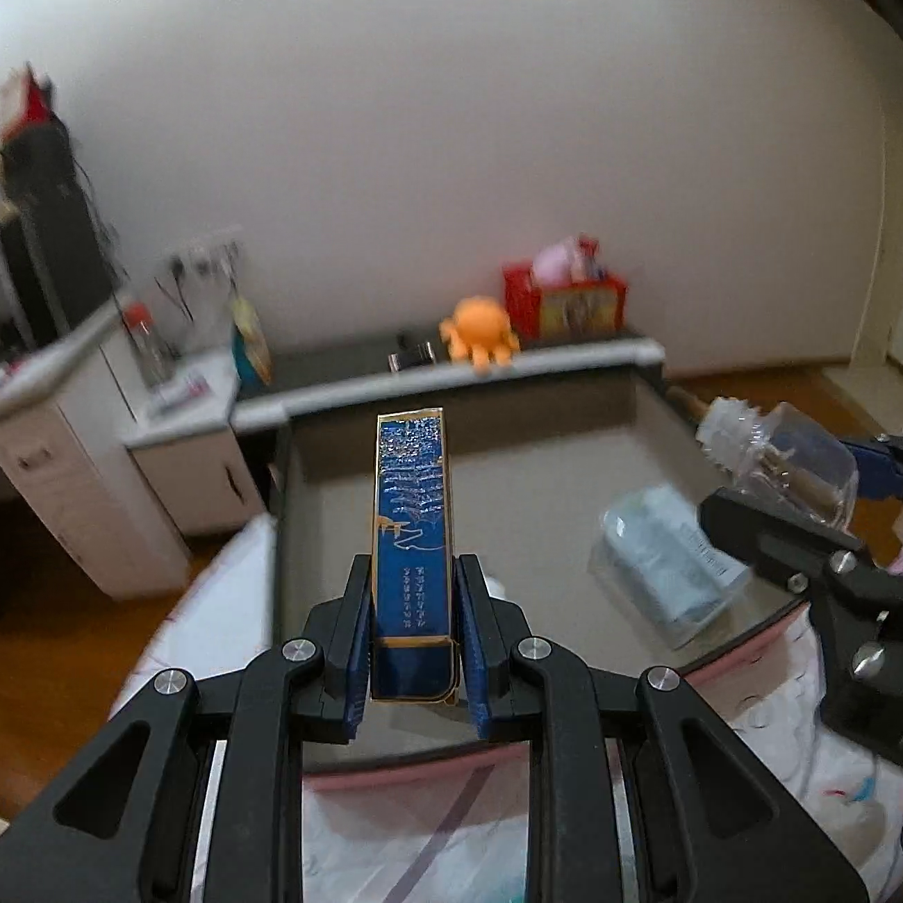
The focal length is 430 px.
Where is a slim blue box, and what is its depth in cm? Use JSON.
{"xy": [415, 666], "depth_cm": 8.9}
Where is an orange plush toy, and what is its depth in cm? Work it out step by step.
Pixel: (476, 333)
Opposite edges: (449, 346), (510, 321)
Size in pixels = sqrt((510 - 449)**2 + (346 - 321)**2) = 66 px
Physical size ~ 16.6 cm
Depth = focal length * physical size / size in pixels = 430 * 16.6 / 66 = 108.2 cm
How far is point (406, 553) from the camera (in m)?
0.10
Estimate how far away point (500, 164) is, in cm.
97.7
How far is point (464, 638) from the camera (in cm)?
8.8
